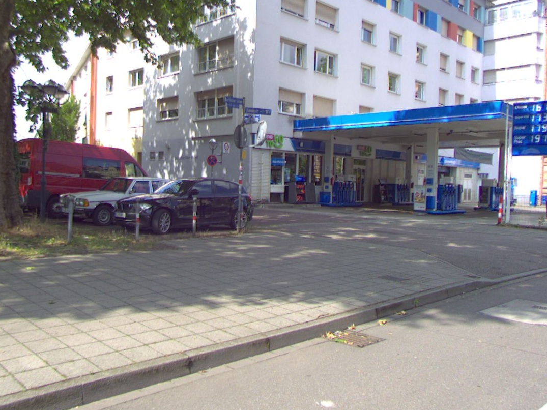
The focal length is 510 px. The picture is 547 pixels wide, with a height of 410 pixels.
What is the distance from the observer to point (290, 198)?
29.3 m

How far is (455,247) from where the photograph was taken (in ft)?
41.1

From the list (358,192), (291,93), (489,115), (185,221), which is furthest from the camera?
(358,192)

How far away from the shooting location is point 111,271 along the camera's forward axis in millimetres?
7157

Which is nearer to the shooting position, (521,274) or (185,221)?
(521,274)

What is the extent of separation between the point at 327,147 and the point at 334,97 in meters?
3.39

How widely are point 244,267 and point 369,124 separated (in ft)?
64.8

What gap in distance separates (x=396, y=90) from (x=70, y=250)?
3419cm

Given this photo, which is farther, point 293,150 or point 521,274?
point 293,150

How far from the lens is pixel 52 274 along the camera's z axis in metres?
6.71

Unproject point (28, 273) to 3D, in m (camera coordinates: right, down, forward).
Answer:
(-3.35, 0.92, 6.56)

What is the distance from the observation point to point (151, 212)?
38.9 ft

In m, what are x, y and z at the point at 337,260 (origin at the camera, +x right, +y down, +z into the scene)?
(1.16, 0.99, 9.79)

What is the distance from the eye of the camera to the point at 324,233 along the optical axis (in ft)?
48.0

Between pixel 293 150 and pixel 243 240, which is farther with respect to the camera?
pixel 293 150

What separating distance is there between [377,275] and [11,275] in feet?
18.2

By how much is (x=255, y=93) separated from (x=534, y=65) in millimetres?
32155

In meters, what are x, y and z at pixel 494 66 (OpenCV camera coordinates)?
(20.24, -12.41, 49.89)

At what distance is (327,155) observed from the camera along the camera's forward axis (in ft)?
104

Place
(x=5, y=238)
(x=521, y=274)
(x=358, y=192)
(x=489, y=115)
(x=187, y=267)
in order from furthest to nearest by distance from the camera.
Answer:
1. (x=358, y=192)
2. (x=489, y=115)
3. (x=521, y=274)
4. (x=5, y=238)
5. (x=187, y=267)

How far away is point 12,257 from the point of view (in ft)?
25.3

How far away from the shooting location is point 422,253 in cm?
1161

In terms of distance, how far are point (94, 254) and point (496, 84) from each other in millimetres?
48989
